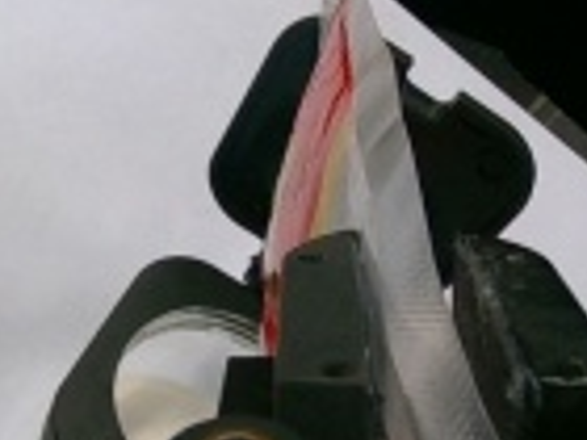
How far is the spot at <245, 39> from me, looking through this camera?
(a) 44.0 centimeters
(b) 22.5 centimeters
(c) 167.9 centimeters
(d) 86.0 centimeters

(a) 44.0 centimeters

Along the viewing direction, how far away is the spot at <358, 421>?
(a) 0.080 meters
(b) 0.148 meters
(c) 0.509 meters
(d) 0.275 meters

(a) 0.080 meters

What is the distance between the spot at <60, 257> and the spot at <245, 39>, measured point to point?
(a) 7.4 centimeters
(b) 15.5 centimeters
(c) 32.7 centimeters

(b) 15.5 centimeters

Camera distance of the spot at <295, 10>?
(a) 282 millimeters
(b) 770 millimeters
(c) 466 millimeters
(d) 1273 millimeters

(c) 466 millimeters

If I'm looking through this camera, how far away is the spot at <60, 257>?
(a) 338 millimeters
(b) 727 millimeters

(a) 338 millimeters

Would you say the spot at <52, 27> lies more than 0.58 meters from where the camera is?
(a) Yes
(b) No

(b) No

